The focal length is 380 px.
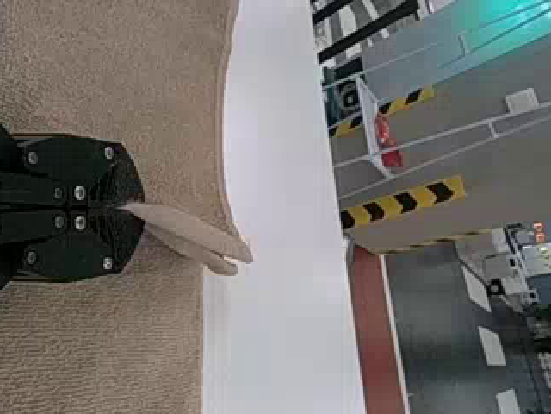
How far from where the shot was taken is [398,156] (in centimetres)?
205.6

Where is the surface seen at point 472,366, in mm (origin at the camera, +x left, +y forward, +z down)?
(-2423, 4605, 1962)

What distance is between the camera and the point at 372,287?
2.78 m

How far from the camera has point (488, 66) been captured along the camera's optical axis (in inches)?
80.17

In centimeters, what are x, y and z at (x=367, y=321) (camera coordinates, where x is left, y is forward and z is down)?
(-63.5, 259.2, 79.2)

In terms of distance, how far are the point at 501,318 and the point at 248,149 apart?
913.0cm

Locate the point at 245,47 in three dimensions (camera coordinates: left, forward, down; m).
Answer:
(0.034, 0.416, -0.178)

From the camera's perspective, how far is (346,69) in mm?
2635

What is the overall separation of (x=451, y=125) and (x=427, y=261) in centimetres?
264.4

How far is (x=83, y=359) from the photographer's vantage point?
182 mm

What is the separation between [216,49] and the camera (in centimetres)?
33.2

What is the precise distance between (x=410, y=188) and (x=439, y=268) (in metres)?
3.07

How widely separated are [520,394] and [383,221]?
6.91m

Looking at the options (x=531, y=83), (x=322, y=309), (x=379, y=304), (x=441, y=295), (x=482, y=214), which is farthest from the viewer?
(x=441, y=295)

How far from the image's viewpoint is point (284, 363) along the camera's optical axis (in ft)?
1.04

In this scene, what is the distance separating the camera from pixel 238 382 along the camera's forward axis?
10.57 inches

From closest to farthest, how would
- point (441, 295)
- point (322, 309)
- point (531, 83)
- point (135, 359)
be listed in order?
point (135, 359)
point (322, 309)
point (531, 83)
point (441, 295)

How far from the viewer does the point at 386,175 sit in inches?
80.95

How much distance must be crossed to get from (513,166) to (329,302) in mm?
1794

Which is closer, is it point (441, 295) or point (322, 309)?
point (322, 309)

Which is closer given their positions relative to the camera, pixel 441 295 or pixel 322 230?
pixel 322 230

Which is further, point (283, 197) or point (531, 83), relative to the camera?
point (531, 83)

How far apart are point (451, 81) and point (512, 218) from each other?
0.92 m
